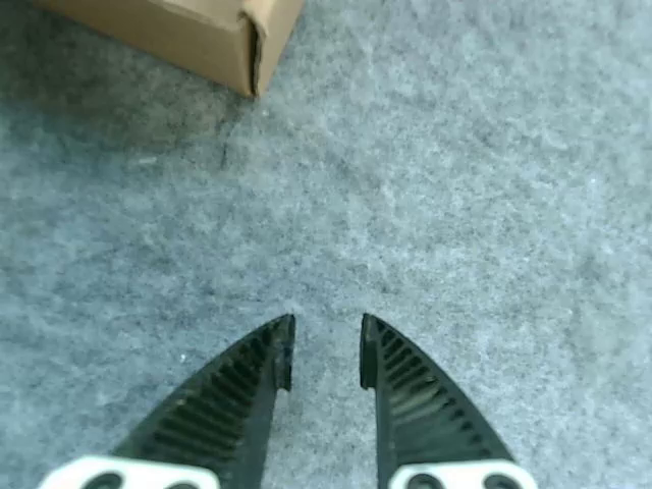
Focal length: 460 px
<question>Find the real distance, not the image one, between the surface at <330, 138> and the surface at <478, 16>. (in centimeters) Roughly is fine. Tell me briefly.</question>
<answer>Straight line: 7 centimetres.</answer>
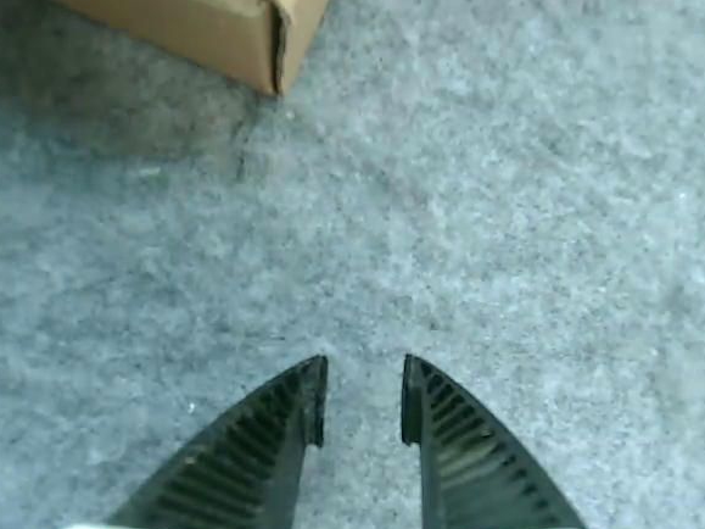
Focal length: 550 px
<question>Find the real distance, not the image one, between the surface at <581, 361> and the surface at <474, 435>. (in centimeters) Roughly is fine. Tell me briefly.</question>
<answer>Straight line: 6 centimetres.</answer>
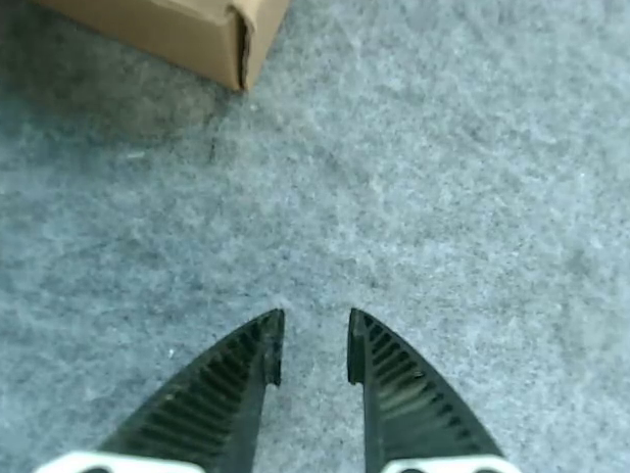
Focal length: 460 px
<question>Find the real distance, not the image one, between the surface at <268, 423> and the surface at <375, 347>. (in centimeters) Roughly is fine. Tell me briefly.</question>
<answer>Straight line: 4 centimetres.</answer>
